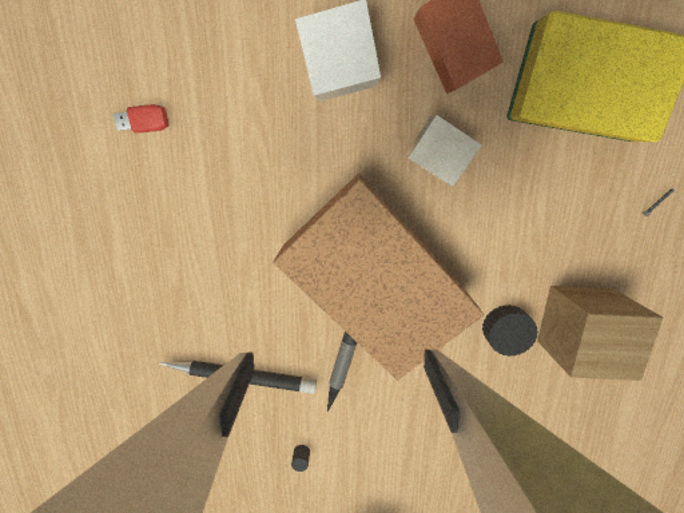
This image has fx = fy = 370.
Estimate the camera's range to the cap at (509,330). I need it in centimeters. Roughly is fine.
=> Roughly 31 cm
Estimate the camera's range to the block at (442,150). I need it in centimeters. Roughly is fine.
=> Roughly 26 cm
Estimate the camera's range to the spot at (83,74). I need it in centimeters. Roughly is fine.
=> Roughly 27 cm
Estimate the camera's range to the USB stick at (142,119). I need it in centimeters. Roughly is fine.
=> Roughly 27 cm
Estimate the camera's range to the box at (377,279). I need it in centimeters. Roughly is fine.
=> Roughly 26 cm
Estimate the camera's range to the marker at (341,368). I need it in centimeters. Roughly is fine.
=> Roughly 32 cm
